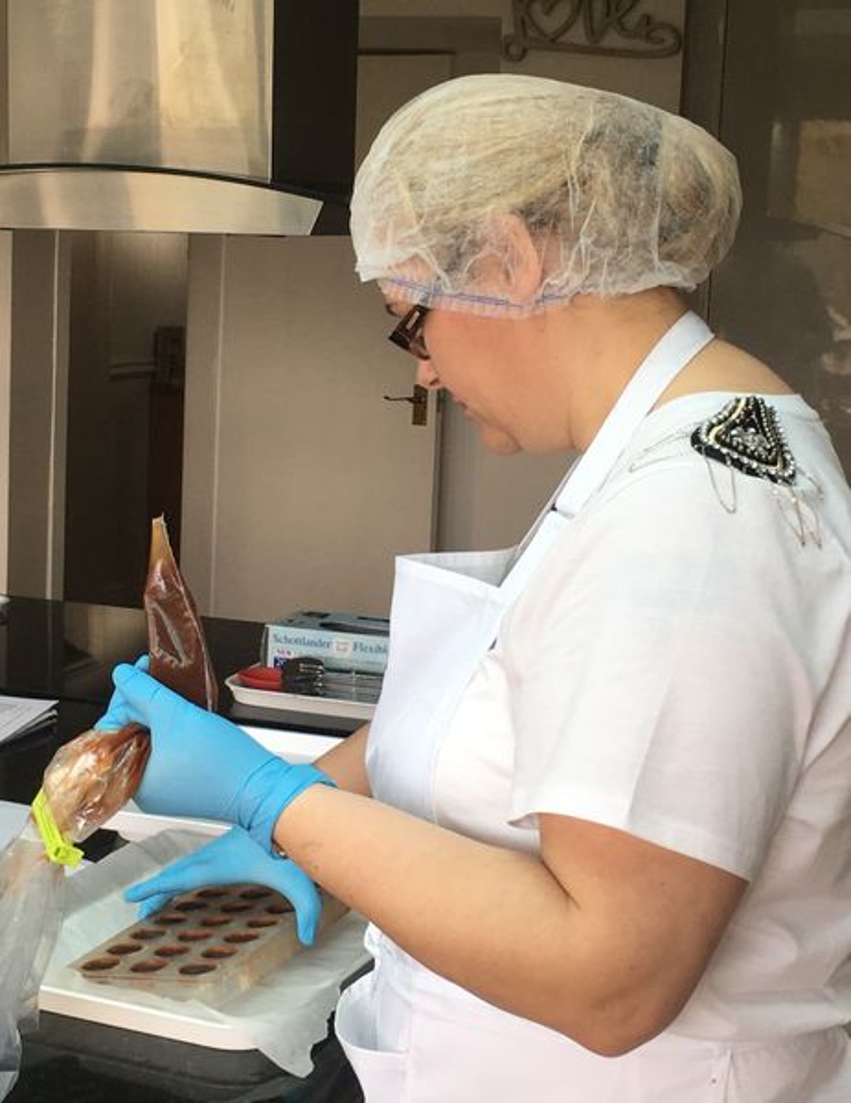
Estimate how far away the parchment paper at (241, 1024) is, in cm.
129.4
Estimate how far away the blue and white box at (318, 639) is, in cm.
221.3
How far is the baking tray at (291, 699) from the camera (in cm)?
214.8
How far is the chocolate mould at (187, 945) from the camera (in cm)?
127.4
